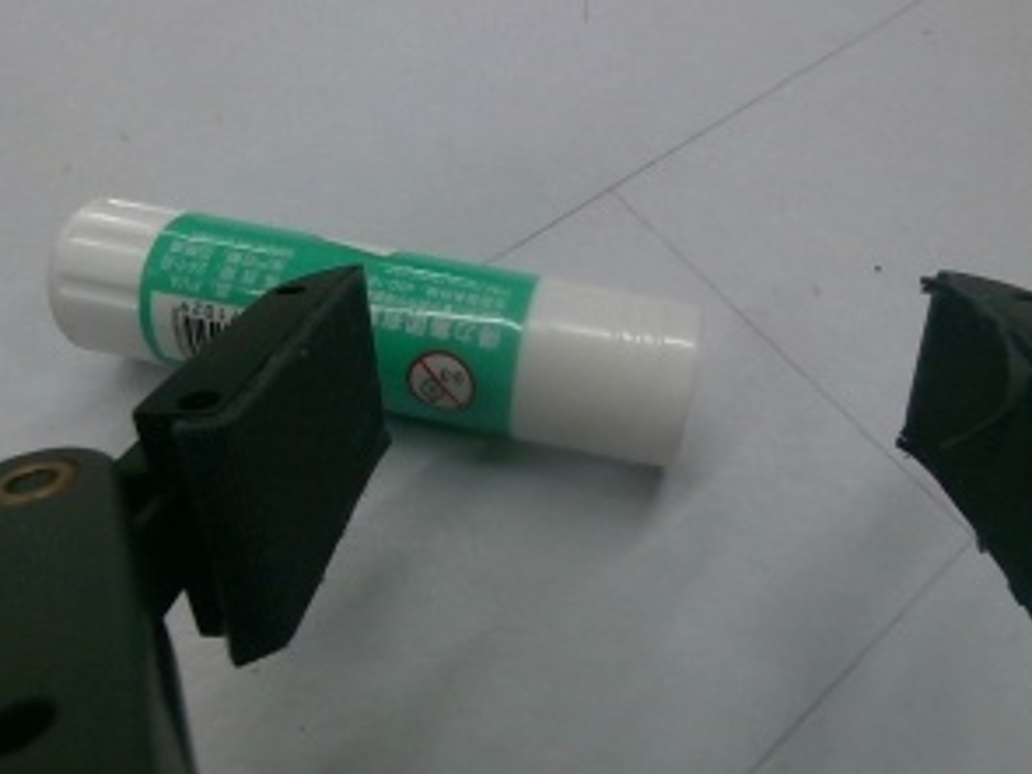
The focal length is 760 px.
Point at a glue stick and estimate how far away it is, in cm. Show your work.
Position in the image: (540, 362)
Edge pixels: (55, 266), (690, 389)
Size in the image = √((690 − 55)² + (389 − 266)²) = 647 px
Real size ≈ 9.7 cm
Depth = focal length × real size ÷ size in the image = 760 × 9.7 ÷ 647 = 11.4 cm
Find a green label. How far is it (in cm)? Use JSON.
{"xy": [449, 306], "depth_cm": 11.2}
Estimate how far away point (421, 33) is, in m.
0.171
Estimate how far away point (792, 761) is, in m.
0.108
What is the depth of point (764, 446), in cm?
13.0
